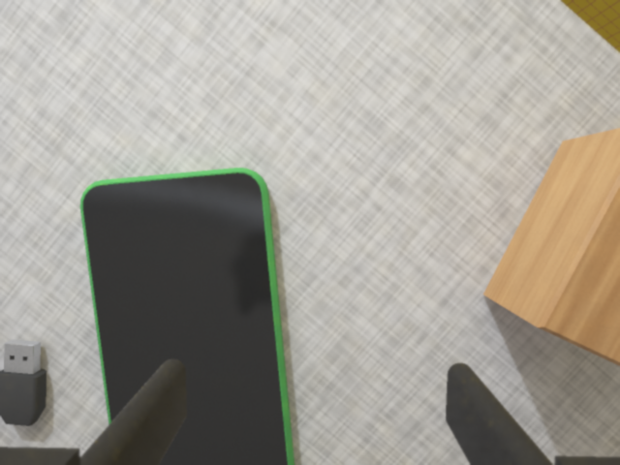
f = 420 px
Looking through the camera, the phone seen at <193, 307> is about 6.4in away.
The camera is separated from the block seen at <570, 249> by 4.9in.
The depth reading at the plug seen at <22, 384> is 6.6in.
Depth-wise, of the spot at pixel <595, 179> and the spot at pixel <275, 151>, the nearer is the spot at pixel <595, 179>.
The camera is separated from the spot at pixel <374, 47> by 6.3in.
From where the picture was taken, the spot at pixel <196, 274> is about 6.3in away.
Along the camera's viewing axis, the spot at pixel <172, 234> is 6.3in out.
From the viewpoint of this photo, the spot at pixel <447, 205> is 6.5in away.
